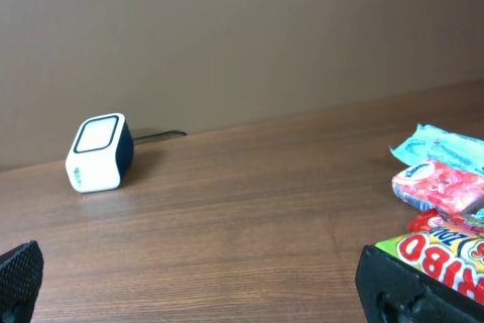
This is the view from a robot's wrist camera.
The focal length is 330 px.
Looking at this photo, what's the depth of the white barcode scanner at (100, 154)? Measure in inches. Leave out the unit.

20.2

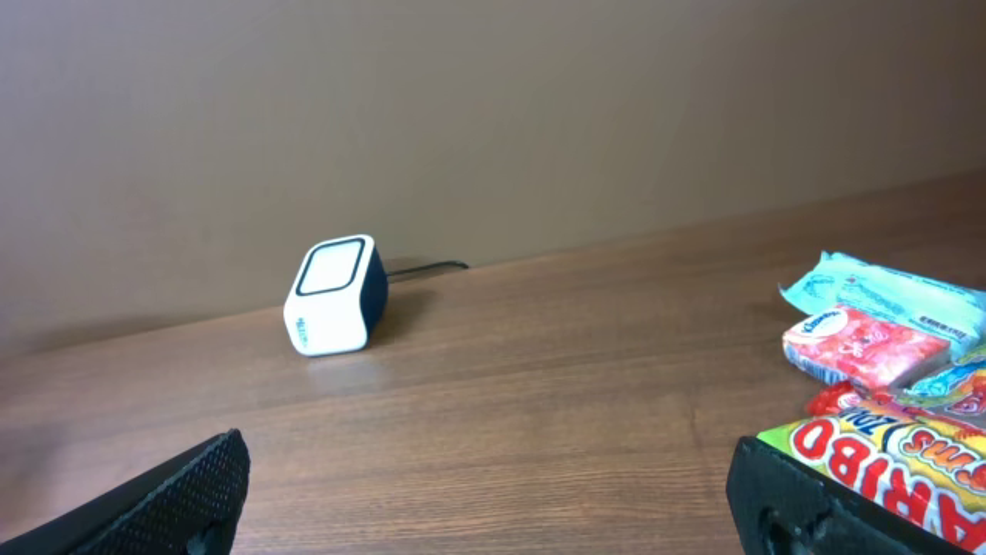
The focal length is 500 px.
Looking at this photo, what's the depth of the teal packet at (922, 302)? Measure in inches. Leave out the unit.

13.4

